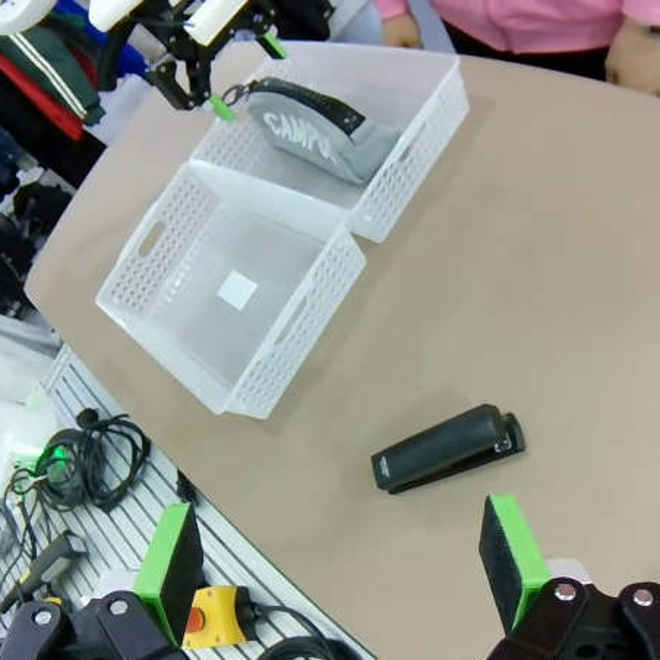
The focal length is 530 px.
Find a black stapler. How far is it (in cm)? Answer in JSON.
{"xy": [450, 447], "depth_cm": 38.1}
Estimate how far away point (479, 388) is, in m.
0.435
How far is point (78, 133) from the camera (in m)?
1.658
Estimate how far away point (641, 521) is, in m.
0.337
